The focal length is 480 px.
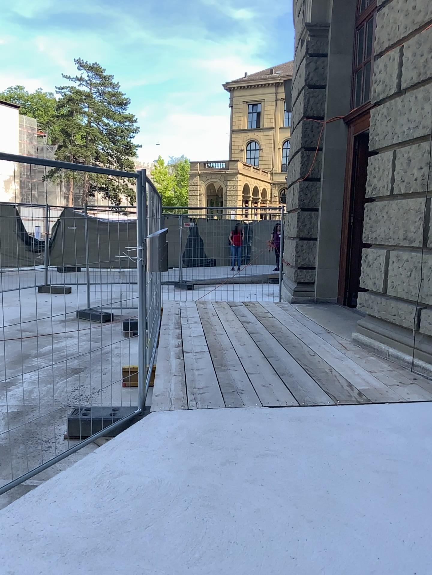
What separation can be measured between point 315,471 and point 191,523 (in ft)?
2.63

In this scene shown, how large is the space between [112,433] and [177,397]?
62cm

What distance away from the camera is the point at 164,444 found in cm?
298

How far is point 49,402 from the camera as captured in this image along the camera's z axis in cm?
424

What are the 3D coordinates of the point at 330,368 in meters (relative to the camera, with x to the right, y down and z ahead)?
(1.08, 0.81, 4.46)

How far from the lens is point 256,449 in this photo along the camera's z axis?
115 inches

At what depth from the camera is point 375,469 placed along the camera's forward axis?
2715 millimetres

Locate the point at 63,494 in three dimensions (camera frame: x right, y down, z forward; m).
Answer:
(-0.79, 1.11, 2.50)

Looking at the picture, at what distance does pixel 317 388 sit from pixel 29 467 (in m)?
2.26

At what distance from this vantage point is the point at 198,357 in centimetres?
485

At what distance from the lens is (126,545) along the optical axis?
6.95 feet

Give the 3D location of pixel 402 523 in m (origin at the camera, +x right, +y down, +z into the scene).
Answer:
(0.89, 1.15, 2.26)

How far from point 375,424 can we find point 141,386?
5.54 ft

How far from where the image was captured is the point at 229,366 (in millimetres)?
4551

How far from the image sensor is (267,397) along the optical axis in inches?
149

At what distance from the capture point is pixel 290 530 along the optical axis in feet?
7.27
